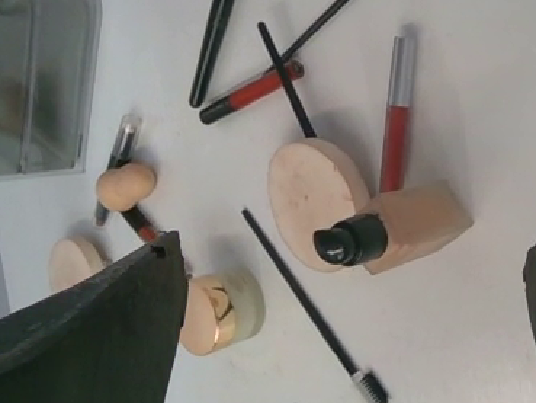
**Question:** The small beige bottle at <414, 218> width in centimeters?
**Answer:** 3.7 centimeters

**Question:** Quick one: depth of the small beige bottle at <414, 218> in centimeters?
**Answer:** 32.4 centimeters

